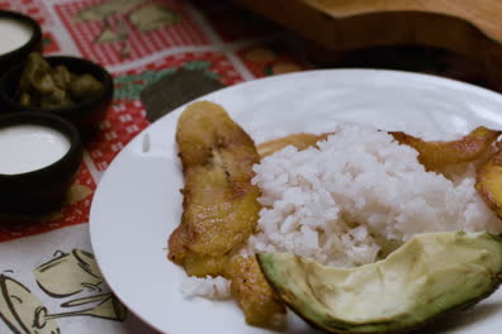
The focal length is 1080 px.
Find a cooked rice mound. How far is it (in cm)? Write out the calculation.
Pixel: (353, 203)
Edges: (185, 281), (474, 177)
Size in pixels = √((474 − 185)² + (281 − 177)²) = 307 px
Physical size ≈ 13.0 cm
Depth = focal length × physical size / size in pixels = 1080 × 13.0 / 307 = 45.7 cm
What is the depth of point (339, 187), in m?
0.456
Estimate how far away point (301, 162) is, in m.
0.480
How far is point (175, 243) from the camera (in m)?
0.456
